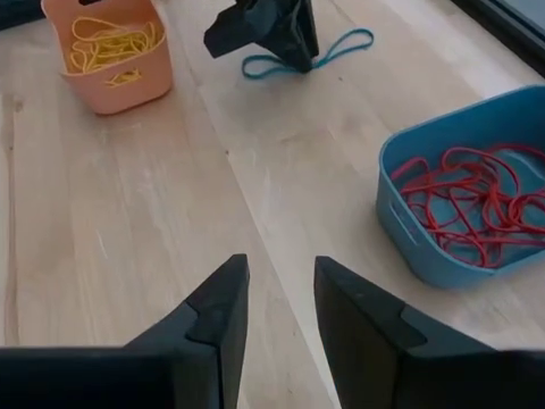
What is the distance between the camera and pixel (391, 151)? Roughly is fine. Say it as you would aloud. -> Twenty-five centimetres.
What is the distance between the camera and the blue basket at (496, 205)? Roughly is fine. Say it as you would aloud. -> Twenty-seven centimetres.
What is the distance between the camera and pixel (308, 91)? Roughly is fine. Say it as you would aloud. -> Thirty-six centimetres.
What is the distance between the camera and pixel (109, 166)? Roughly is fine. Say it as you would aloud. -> Thirty-two centimetres.
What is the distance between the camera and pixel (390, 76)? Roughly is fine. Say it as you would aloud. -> Thirty-seven centimetres.
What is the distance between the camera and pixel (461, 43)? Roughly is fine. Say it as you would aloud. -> Thirty-nine centimetres.
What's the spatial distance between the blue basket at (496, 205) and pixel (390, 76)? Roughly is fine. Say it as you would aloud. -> Sixteen centimetres.
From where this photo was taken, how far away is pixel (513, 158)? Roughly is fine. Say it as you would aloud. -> Thirty centimetres.
